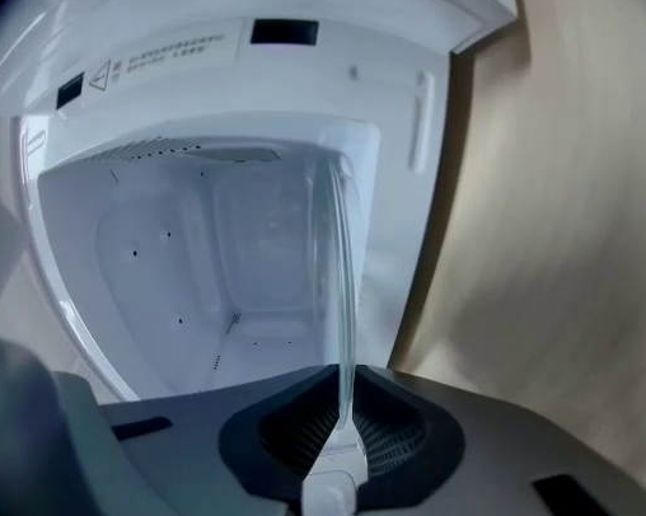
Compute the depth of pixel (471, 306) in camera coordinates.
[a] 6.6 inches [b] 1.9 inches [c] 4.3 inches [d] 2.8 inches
[d] 2.8 inches
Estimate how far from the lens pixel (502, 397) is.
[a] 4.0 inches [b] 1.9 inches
[b] 1.9 inches
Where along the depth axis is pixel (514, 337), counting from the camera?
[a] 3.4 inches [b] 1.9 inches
[b] 1.9 inches
